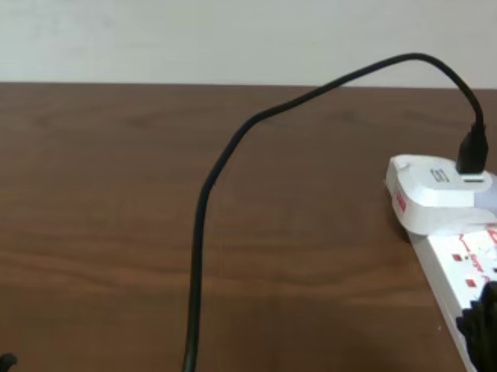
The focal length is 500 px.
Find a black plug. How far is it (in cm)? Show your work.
Pixel: (473, 154)
Edge pixels: (469, 173), (478, 124)
Size in the image = sqrt((478 - 469)**2 + (173 - 124)**2) = 50 px
Actual size ~ 3.4 cm
Distance = focal length * actual size / size in the image = 500 * 3.4 / 50 = 34.0 cm
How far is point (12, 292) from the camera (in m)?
0.33
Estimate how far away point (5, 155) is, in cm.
48.4
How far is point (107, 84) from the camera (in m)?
0.63
